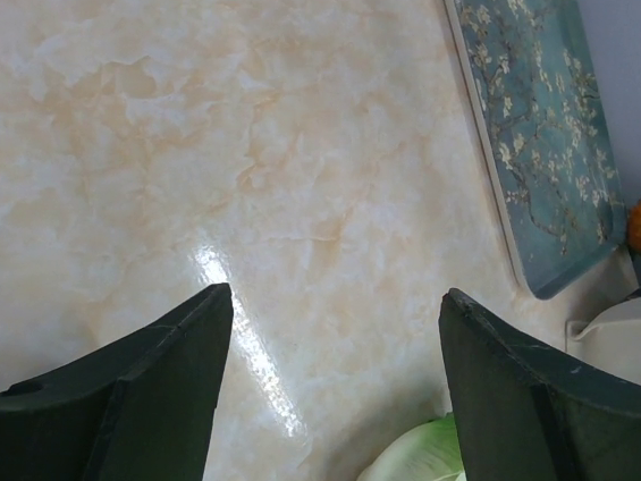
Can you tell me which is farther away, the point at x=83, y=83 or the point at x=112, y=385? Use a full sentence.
When the point at x=83, y=83 and the point at x=112, y=385 are compared by camera distance, the farther is the point at x=83, y=83.
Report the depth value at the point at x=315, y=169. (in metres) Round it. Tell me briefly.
The depth of the point at x=315, y=169 is 0.42 m.
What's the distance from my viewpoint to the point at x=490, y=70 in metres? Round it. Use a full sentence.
The point at x=490, y=70 lies at roughly 0.58 m from the camera.
